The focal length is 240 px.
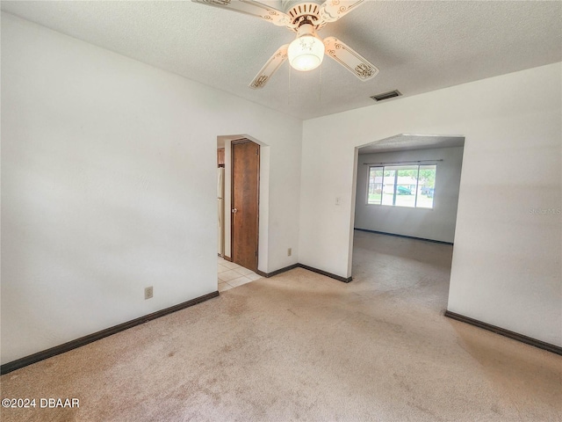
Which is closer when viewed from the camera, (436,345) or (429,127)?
(436,345)

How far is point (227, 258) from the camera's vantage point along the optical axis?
4.31 metres

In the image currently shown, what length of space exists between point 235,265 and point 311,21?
352 cm

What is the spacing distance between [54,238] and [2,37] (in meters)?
1.38

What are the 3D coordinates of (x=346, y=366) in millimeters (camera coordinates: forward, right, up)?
(1834, 506, -1198)

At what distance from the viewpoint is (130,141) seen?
6.99 ft

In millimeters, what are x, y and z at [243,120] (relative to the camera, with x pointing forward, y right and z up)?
(2967, -467, 1126)

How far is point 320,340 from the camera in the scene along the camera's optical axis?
84.0 inches

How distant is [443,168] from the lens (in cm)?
588

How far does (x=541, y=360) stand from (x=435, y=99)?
2.55 metres

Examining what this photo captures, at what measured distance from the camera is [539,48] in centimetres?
178

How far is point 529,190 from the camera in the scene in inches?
83.6

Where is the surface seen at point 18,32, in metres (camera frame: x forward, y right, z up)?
(1.61, -1.78, 1.20)

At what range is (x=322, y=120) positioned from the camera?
358 centimetres

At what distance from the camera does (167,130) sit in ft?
7.70

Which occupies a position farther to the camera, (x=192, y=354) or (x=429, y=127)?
(x=429, y=127)

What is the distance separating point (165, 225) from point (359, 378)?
216cm

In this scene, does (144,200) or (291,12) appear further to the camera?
(144,200)

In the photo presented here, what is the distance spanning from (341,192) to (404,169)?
416cm

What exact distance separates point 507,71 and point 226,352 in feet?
11.3

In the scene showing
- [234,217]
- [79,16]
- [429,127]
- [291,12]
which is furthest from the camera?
[234,217]

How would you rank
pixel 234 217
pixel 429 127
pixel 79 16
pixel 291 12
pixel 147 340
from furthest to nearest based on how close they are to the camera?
pixel 234 217 → pixel 429 127 → pixel 147 340 → pixel 79 16 → pixel 291 12

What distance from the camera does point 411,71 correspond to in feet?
7.09
